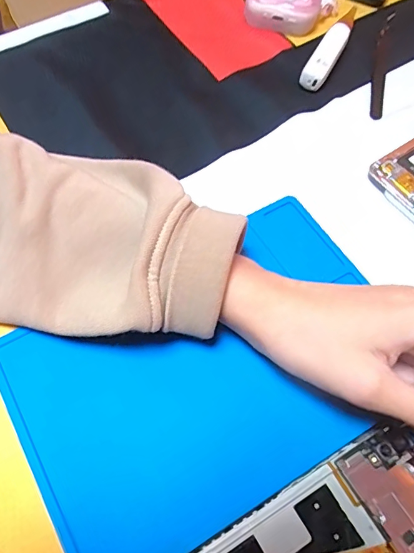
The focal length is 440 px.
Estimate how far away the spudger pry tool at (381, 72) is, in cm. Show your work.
Edge pixels: (389, 14), (374, 120)
Physical size across the line of sight ≈ 9.1 cm
Size in the image = sqrt((389 - 374)^2 + (120 - 14)^2) = 107 px
Depth = focal length * physical size / size in the image = 440 * 9.1 / 107 = 37.4 cm
